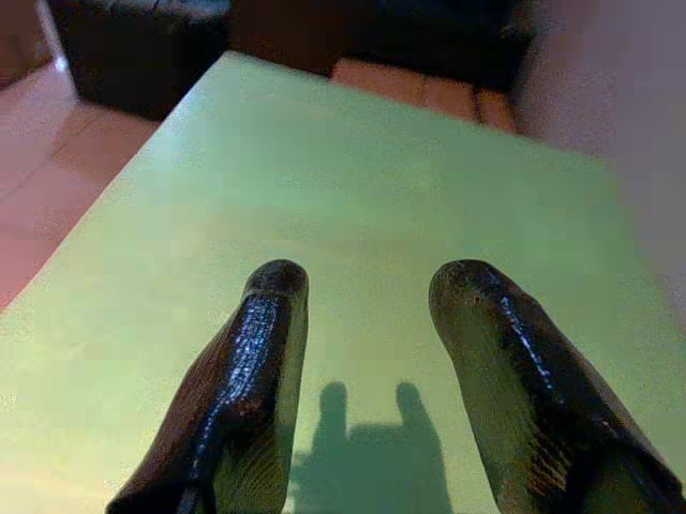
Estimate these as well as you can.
How much greater is the camera distance to the spot at pixel column 362, row 67 than to the spot at pixel column 118, row 371 (mm)? Number only. Answer: 623
What's the depth to the spot at pixel column 358, row 433 (mm)? Number only. Answer: 233
Is it the spot at pixel column 362, row 371 or the spot at pixel column 519, row 107 that's farther from the camera? Answer: spot at pixel column 519, row 107
